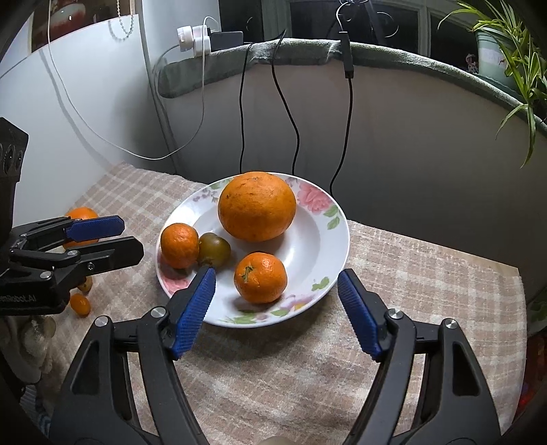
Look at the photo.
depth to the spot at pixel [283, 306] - 13.5 cm
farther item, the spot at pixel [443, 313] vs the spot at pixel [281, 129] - the spot at pixel [281, 129]
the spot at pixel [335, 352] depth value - 12.9 cm
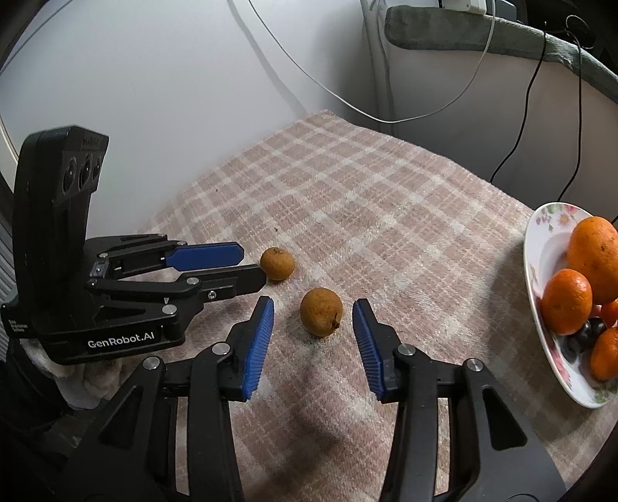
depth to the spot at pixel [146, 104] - 21.2 cm
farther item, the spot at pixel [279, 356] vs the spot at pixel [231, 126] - the spot at pixel [231, 126]
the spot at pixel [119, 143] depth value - 21.7 cm
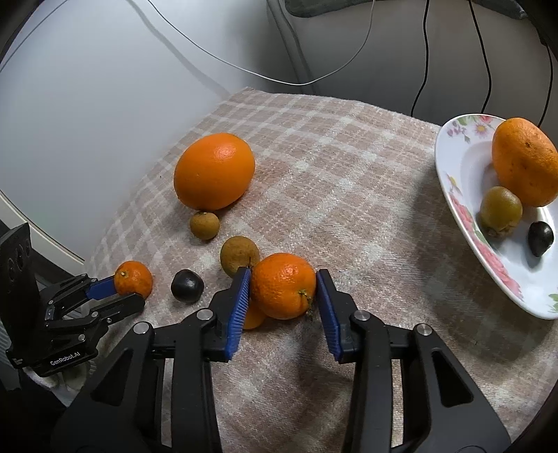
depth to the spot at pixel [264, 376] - 10.0 cm
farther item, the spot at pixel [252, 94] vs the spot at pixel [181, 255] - the spot at pixel [252, 94]
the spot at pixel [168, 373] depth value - 11.5 cm
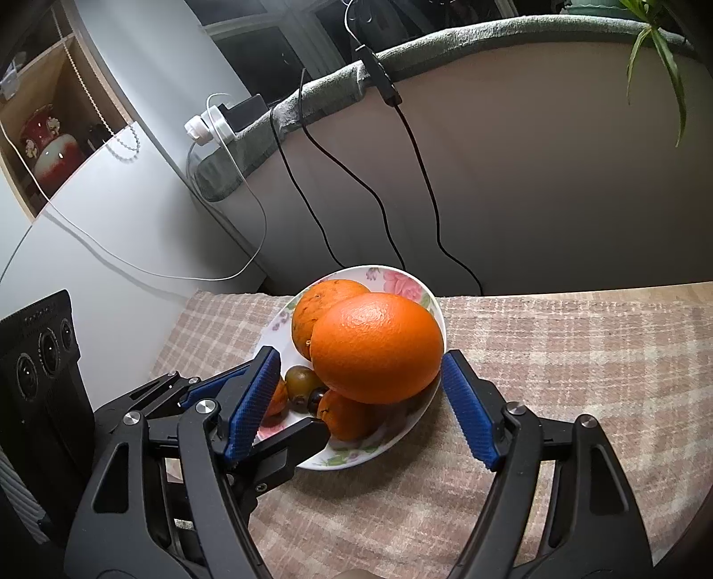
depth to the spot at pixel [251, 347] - 30.8 cm
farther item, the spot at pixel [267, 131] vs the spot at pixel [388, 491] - the spot at pixel [267, 131]
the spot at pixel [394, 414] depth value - 15.6 cm
